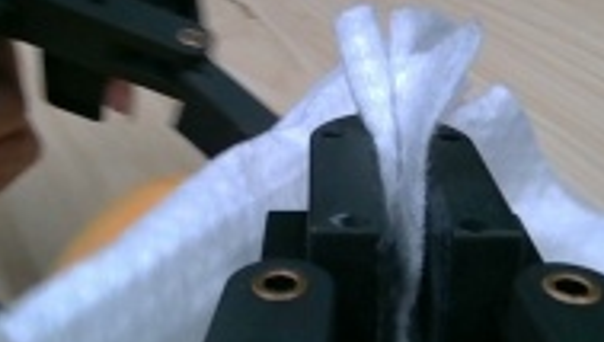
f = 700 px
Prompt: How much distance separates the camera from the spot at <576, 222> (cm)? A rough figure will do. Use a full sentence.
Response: Relative to the camera, the spot at <576, 222> sits at a depth of 10 cm.

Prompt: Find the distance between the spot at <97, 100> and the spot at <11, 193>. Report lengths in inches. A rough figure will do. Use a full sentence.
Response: The segment joining the spot at <97, 100> and the spot at <11, 193> has a length of 5 in.

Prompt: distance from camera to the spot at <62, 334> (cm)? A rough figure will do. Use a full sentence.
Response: The spot at <62, 334> lies at roughly 9 cm from the camera.

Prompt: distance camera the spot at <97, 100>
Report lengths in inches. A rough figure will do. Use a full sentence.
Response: Looking through the camera, the spot at <97, 100> is about 8 in away.

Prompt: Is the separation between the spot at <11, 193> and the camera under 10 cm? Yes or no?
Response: No

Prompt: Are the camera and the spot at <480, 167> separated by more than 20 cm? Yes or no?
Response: No

